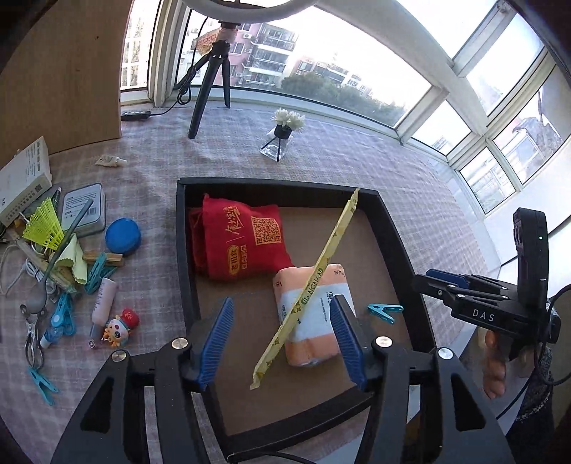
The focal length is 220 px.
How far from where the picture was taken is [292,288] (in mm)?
232

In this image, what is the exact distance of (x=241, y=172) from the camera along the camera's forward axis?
0.348 meters

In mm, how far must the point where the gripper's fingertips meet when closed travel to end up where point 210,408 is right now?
131

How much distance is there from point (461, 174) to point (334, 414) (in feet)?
5.255

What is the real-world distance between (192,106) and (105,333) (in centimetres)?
46.1

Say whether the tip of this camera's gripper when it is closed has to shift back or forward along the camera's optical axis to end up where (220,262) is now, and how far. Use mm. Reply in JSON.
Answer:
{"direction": "forward", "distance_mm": 103}

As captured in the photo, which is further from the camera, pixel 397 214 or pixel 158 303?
pixel 397 214

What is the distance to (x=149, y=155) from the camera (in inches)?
11.64

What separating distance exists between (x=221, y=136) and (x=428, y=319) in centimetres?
49.4

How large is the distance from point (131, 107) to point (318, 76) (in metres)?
0.487

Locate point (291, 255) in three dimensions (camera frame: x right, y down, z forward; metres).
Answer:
(0.013, 0.019, 0.305)

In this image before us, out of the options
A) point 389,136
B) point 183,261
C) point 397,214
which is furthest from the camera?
point 389,136

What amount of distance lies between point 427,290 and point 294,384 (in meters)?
0.183

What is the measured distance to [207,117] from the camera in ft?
1.274

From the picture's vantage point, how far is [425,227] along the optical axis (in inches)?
19.95

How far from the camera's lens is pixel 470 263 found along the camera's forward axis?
565mm

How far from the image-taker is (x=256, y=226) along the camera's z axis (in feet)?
0.824

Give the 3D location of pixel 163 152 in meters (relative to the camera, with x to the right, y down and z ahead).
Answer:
(-0.198, -0.150, 0.309)

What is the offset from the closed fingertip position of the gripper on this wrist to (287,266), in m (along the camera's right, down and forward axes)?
(0.007, -0.005, 0.135)

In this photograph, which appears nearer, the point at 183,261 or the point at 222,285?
the point at 183,261

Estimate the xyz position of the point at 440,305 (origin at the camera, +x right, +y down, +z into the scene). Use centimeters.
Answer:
(36.3, 14.6, 39.3)

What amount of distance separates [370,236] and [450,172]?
1.150m

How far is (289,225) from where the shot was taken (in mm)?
329

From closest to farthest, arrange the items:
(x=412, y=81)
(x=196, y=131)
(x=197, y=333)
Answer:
1. (x=197, y=333)
2. (x=196, y=131)
3. (x=412, y=81)

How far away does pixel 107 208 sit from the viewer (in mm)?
232

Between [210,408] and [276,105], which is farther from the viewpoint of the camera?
[276,105]

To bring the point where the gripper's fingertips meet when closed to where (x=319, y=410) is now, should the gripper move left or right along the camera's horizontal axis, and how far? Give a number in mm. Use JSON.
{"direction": "right", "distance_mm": 45}
